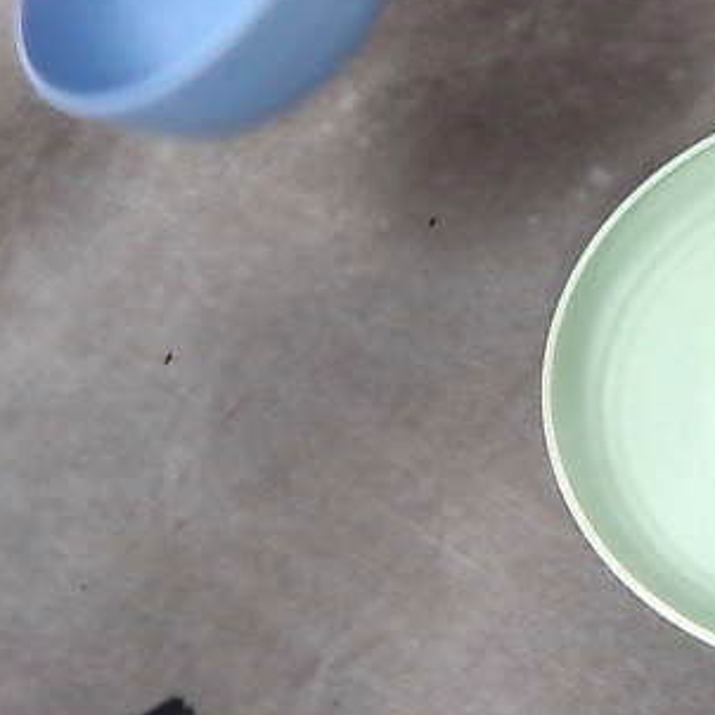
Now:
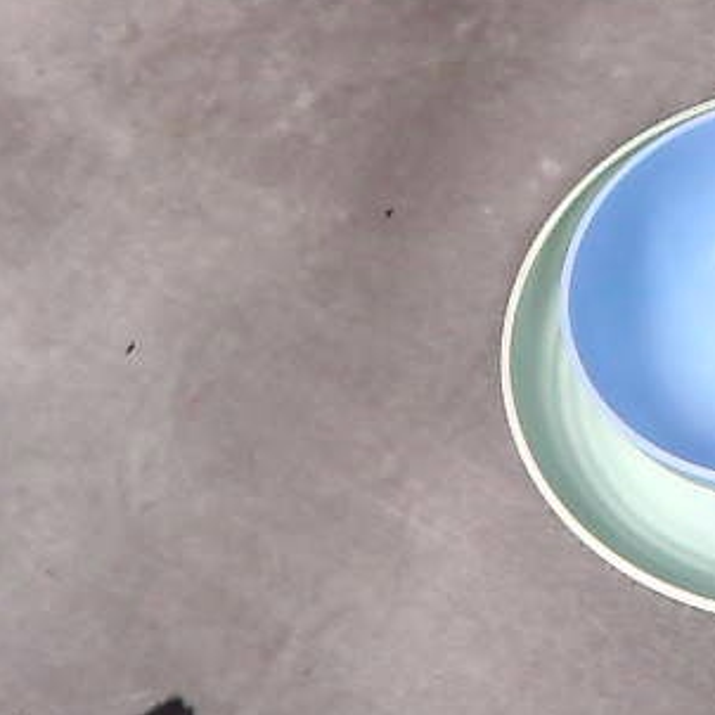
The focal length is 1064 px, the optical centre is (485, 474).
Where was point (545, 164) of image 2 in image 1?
[596, 173]
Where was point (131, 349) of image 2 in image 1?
[169, 359]
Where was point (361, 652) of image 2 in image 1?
[391, 684]
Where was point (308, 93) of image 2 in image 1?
[353, 94]
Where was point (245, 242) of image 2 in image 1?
[285, 250]
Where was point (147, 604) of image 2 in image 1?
[179, 625]
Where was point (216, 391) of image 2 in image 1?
[252, 406]
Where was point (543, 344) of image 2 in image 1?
[586, 366]
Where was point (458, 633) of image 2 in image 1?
[491, 669]
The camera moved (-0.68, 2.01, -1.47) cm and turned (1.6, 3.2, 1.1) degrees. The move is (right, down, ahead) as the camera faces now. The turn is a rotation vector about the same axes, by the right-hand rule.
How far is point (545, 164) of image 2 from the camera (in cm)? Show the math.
Same point in image 1: (596, 173)
Lens distortion: small
Corrected for the turn = (596, 173) rotated by (-1.6, -3.2, -1.1) degrees = (530, 205)
Shift in y = 205 − 164 = 41 px
Pixels from centre = 205 − 474 = -269 px
Depth = (focal length × move down − pixels from centre × move ahead) ÷ shift = (1064 × 2.01 − (-269) × (-1.47)) ÷ 41 = (2138.64 − 395.43) ÷ 41 = 1743.21 ÷ 41 = 42.5 cm
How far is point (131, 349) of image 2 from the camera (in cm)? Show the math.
Same point in image 1: (169, 359)
Lens distortion: small
Corrected for the turn = (169, 359) rotated by (-1.6, -3.2, -1.1) degrees = (102, 394)
Shift in y = 394 − 349 = 45 px
Pixels from centre = 394 − 474 = -80 px
Depth = (focal length × move down − pixels from centre × move ahead) ÷ shift = (1064 × 2.01 − (-80) × (-1.47)) ÷ 45 = (2138.64 − 117.6) ÷ 45 = 2021.04 ÷ 45 = 44.9 cm
